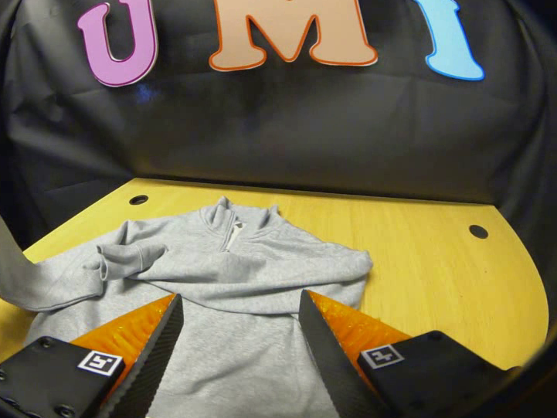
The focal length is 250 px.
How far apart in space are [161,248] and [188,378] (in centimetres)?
25.2

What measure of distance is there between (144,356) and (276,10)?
61.9cm

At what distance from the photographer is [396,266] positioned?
38.7 cm

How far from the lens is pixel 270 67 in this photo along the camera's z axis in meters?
0.45

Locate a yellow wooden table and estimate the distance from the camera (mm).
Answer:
[436,280], 345 mm

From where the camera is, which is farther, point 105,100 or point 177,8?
point 105,100

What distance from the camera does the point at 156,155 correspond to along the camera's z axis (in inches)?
23.88

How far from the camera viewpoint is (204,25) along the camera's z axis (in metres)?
0.38

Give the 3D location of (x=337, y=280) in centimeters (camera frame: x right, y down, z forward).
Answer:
(8.5, 11.3, 33.2)

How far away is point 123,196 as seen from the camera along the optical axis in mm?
624

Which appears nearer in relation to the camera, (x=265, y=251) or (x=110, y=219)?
(x=265, y=251)

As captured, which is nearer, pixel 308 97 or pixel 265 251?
pixel 265 251

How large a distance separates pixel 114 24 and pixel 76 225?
608 millimetres

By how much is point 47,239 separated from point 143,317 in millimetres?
589

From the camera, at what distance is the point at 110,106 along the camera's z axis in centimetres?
49.4

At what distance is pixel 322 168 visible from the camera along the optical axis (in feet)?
1.90

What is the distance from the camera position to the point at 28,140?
0.44 metres

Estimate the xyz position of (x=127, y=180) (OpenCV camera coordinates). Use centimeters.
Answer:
(-47.9, -9.9, 68.1)
